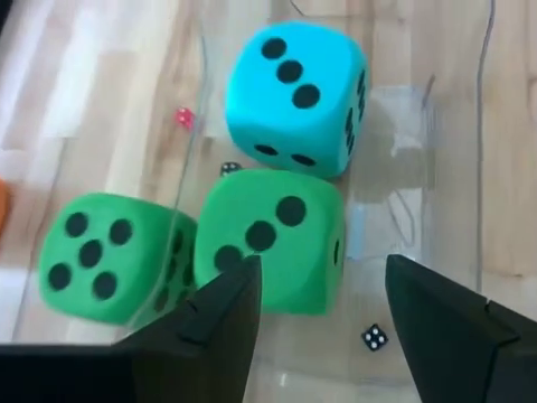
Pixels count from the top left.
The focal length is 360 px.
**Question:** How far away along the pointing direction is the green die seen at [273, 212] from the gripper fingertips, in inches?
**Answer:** Around 3.5 inches

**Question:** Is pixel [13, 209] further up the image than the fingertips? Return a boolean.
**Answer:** True

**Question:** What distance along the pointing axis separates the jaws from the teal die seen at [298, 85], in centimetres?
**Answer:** Around 13.5 centimetres

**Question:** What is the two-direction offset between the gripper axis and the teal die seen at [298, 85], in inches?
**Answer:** Left by 0.3 inches, then up by 1.9 inches

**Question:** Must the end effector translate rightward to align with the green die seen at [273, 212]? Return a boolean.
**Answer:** False

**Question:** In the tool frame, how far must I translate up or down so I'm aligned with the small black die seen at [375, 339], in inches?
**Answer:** Down by 4.5 inches

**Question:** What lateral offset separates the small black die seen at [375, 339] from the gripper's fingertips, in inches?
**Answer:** Right by 1.8 inches

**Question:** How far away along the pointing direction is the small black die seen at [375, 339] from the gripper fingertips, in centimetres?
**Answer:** Around 10.3 centimetres

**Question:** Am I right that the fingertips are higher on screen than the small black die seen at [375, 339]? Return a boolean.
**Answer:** True

